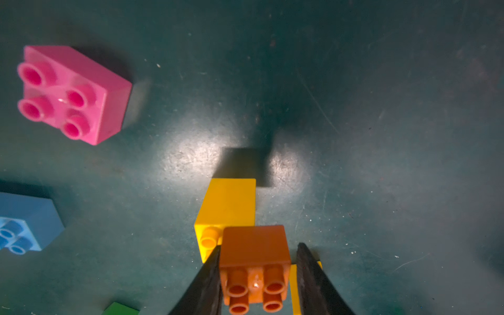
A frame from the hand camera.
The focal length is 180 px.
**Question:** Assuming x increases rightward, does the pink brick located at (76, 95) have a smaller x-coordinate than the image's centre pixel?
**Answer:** yes

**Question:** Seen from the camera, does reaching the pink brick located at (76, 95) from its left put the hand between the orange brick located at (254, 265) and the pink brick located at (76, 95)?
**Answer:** no

